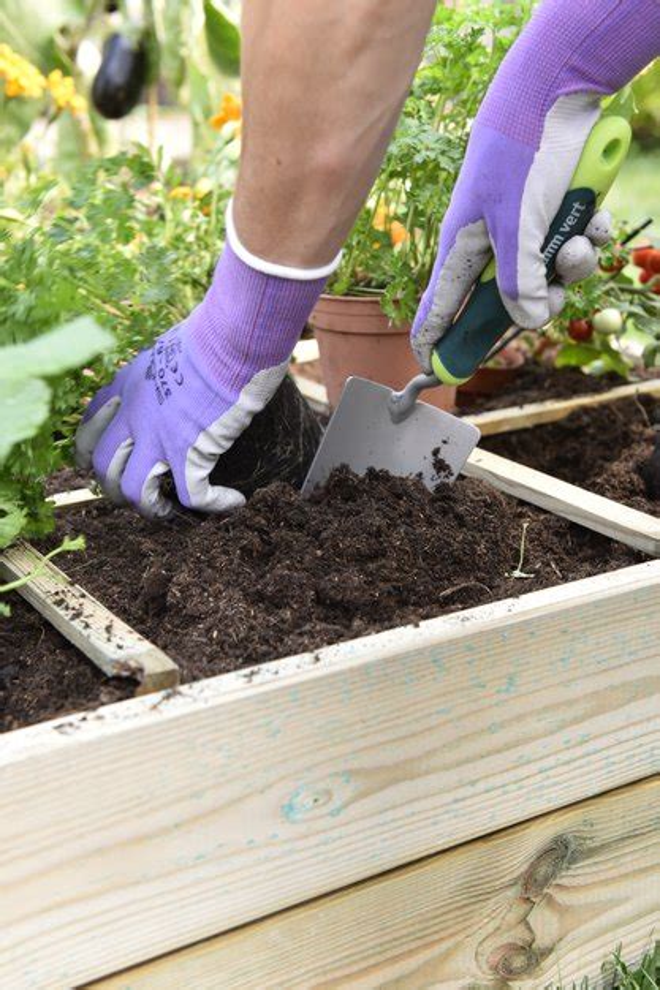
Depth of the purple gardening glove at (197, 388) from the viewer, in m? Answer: Approximately 1.067 m
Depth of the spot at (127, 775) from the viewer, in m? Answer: Approximately 0.889 m
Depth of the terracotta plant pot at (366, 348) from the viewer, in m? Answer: Approximately 1.317 m
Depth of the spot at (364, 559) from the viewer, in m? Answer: Approximately 1.049 m
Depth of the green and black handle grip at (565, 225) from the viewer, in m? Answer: Approximately 1.063 m
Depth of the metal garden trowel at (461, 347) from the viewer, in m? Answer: Approximately 1.103 m
